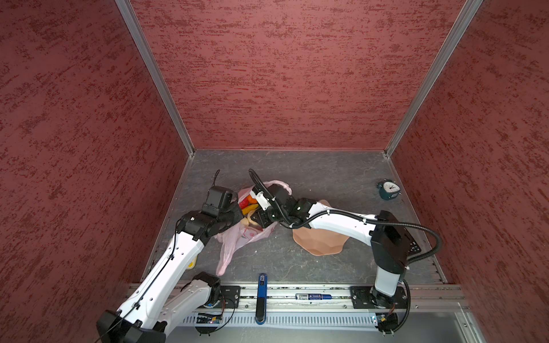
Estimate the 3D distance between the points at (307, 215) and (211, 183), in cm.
67.1
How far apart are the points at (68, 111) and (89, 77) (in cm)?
13.0
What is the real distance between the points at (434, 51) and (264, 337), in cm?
125.5
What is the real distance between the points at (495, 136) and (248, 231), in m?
0.87
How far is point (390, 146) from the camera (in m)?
1.23
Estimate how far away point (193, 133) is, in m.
1.18
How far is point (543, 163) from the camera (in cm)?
53.3
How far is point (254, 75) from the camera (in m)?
0.92
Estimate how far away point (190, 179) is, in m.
1.11
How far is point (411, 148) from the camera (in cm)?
107.9
